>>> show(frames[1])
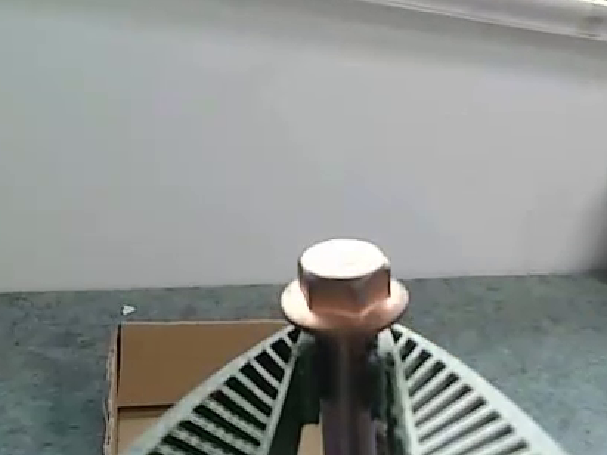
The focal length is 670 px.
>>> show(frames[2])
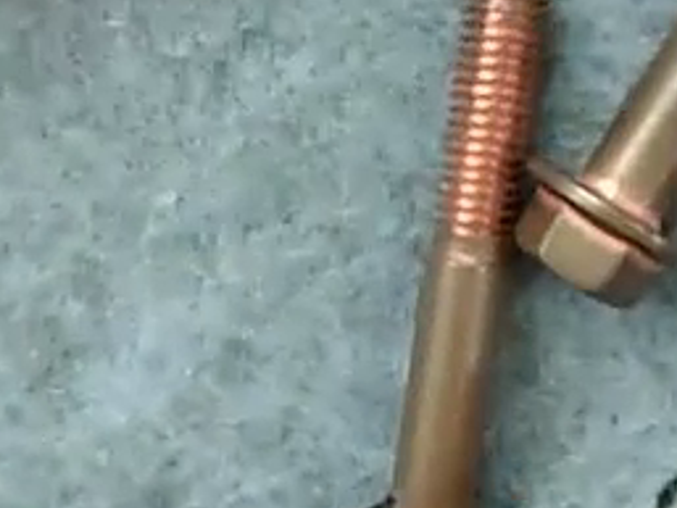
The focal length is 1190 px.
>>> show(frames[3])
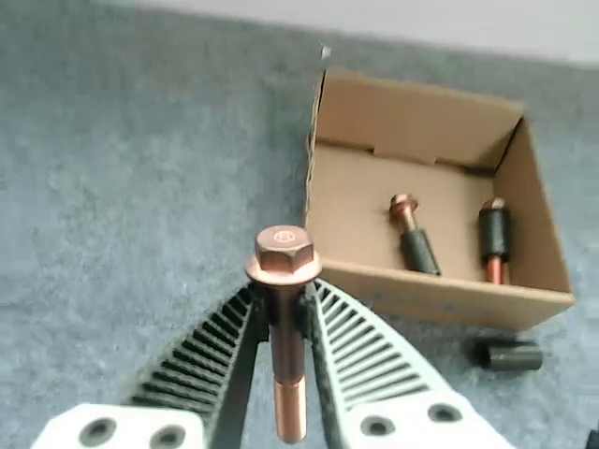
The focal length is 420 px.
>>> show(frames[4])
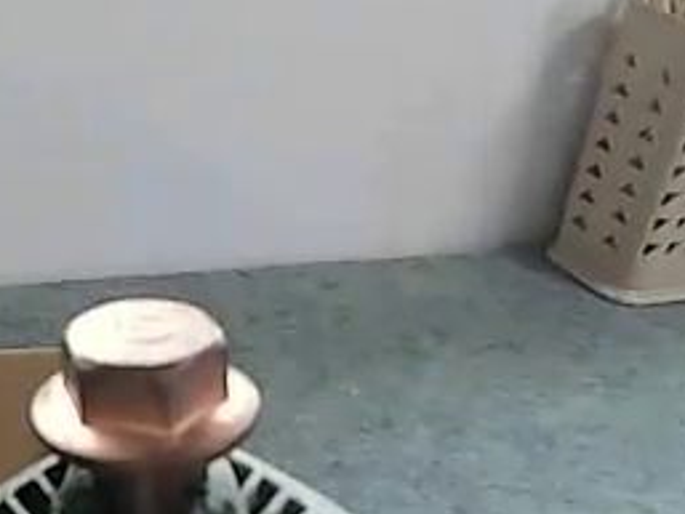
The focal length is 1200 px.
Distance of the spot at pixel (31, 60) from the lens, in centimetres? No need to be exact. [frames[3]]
About 34 cm from the camera.
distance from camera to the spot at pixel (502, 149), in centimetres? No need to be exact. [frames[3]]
About 32 cm from the camera.
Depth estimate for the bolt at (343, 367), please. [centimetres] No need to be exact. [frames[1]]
About 12 cm from the camera.
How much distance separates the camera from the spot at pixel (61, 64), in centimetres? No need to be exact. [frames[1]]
Approximately 45 cm.
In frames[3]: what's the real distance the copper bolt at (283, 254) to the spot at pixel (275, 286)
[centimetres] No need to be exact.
Straight line: 1 cm.
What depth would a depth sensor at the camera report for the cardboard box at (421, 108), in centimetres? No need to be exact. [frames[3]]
It's 31 cm away.
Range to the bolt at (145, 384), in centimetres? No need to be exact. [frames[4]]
Close to 11 cm.
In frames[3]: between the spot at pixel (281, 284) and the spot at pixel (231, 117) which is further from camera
The spot at pixel (231, 117) is further.
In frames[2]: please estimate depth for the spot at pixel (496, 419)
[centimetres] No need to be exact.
I'd say 14 cm.
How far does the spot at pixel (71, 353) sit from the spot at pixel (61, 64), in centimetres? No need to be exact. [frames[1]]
~19 cm
